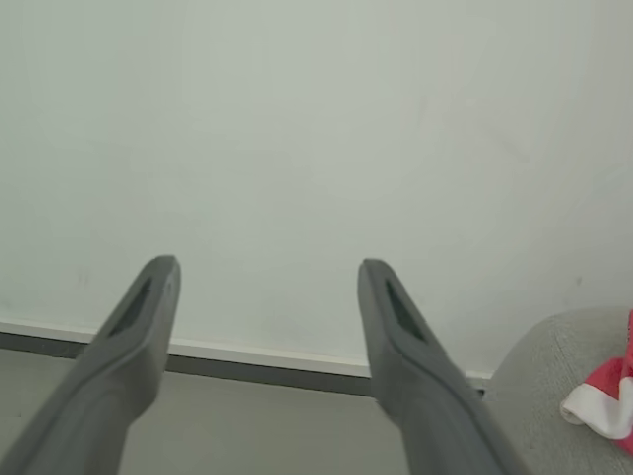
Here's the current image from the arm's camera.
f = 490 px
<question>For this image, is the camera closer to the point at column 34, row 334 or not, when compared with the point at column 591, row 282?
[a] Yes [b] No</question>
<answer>b</answer>
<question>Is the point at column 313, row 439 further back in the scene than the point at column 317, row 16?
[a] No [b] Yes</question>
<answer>b</answer>
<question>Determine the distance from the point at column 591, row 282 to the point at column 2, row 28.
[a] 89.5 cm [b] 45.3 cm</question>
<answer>a</answer>
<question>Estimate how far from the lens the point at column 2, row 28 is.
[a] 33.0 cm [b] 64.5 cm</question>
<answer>b</answer>
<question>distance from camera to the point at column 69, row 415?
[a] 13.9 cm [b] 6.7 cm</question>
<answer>b</answer>
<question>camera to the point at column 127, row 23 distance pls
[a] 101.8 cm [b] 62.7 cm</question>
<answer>b</answer>
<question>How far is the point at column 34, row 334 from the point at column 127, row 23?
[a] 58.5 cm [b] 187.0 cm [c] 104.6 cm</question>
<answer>a</answer>
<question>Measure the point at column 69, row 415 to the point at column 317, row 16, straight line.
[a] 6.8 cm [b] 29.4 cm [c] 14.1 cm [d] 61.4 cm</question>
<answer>d</answer>
